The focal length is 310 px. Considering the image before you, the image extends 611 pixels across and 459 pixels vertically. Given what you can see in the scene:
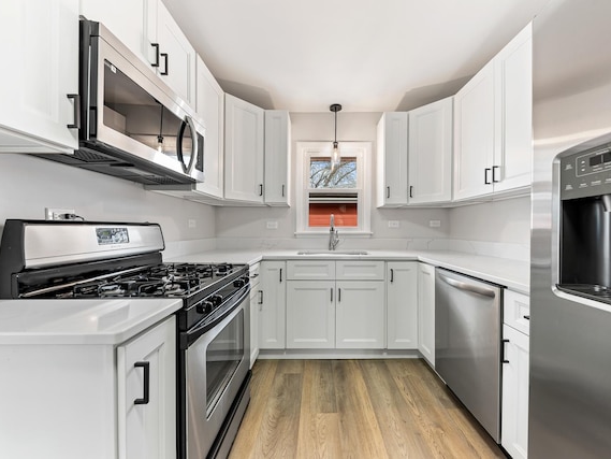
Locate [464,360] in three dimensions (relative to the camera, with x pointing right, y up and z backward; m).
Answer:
(0.96, -0.79, -1.83)

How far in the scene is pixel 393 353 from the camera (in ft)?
8.92

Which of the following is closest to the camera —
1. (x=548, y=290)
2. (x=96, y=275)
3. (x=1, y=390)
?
(x=1, y=390)

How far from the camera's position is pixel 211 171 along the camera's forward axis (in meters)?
2.32

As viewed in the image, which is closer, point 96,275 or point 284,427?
point 96,275

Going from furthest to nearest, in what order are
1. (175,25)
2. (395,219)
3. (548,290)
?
(395,219)
(175,25)
(548,290)

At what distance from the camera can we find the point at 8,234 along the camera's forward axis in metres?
1.12

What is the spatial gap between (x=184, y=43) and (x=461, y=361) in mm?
2534

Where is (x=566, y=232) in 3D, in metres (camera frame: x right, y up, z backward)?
(0.78, -0.01, -0.89)

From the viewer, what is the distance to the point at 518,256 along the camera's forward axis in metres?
2.19

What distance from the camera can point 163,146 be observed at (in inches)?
59.4

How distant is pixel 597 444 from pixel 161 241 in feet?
7.01

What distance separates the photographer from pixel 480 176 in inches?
84.3

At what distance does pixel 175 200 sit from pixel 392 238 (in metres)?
2.17

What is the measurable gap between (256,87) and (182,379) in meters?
2.51

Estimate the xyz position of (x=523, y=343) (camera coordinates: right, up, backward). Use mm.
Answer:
(979, -511, -1349)

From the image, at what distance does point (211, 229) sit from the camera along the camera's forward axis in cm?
325

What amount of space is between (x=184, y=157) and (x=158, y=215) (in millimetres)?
738

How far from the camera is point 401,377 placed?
2.37 meters

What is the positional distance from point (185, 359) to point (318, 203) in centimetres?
252

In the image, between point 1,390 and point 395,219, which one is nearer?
point 1,390

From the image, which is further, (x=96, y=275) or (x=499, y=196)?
(x=499, y=196)

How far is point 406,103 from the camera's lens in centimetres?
307
